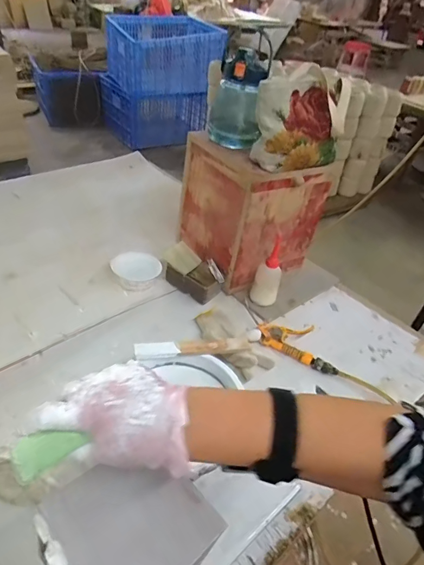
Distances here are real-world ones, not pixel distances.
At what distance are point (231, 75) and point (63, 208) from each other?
2.009ft

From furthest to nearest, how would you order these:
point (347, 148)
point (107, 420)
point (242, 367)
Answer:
point (347, 148), point (242, 367), point (107, 420)

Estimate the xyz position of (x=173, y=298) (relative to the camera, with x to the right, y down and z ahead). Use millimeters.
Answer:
(-92, 38, 943)

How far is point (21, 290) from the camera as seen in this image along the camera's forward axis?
0.876 m

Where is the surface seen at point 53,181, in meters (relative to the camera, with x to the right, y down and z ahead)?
(-0.512, -0.326, 1.284)

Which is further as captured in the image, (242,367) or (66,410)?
(242,367)

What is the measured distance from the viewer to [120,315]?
0.872 metres

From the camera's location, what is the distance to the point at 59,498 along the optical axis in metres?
0.321

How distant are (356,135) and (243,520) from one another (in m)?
2.488

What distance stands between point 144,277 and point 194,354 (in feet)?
0.968

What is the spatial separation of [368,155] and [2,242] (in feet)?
7.419

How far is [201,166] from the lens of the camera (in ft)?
2.983

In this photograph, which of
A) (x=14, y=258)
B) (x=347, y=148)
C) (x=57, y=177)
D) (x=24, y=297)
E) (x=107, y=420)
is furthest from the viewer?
(x=347, y=148)

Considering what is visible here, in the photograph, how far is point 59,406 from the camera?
30.5 centimetres

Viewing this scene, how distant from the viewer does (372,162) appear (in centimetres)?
254.3

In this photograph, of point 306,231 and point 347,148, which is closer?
point 306,231

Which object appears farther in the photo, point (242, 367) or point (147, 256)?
point (147, 256)

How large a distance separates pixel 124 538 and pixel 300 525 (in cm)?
36.1

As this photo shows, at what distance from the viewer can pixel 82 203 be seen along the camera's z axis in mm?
1162

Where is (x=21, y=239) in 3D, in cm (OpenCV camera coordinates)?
(-48.5, -10.8, 101.2)

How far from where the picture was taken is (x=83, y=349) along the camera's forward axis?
784 millimetres

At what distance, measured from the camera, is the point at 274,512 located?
0.575 m

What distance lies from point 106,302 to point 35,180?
2.066 feet
